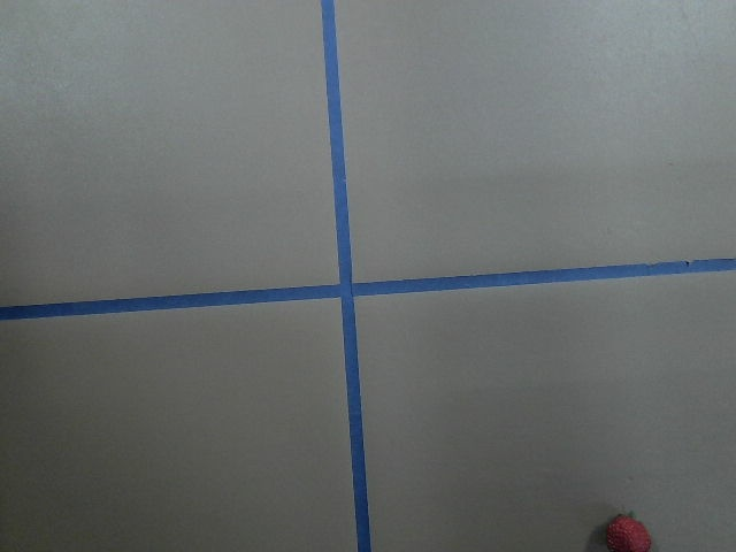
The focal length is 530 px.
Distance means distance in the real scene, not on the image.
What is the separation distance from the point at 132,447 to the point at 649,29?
51.7 centimetres

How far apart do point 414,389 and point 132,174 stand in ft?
0.894

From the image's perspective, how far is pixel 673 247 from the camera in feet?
1.366

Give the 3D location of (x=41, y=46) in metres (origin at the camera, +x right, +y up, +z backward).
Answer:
(-0.254, 0.181, -0.414)

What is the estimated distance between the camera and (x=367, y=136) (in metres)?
0.415

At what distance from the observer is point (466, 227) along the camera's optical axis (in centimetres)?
41.4

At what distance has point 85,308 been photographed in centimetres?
40.8

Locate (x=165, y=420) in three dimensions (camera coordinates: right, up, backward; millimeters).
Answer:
(-155, -107, -407)

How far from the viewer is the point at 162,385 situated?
1.336ft

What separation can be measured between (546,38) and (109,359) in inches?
16.53

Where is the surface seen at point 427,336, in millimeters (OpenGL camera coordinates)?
(45, -44, -411)

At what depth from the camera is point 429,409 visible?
0.409 metres

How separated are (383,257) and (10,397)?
303 mm

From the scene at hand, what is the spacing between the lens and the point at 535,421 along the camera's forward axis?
0.410m

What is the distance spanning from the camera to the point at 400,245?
0.413 m

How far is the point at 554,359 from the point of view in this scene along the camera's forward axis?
412 millimetres

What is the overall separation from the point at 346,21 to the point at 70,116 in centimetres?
22.6

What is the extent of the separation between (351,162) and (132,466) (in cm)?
28.5
